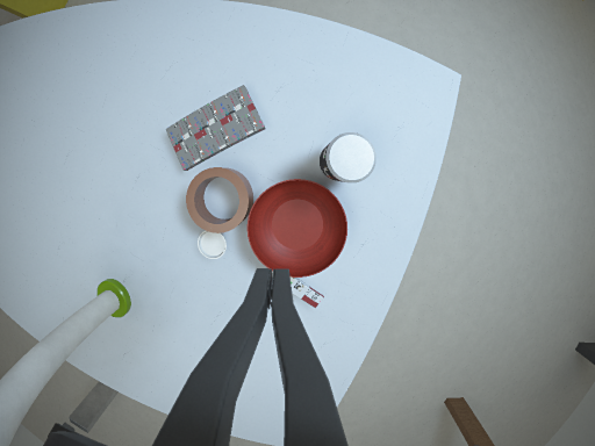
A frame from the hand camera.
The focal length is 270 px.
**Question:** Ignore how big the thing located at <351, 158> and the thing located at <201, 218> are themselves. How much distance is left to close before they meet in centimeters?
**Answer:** 12 centimeters

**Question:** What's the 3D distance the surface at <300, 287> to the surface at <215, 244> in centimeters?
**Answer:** 17 centimeters

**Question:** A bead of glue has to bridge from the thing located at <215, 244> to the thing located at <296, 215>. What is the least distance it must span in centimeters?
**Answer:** 6 centimeters

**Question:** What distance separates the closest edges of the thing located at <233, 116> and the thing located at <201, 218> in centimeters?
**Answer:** 2 centimeters

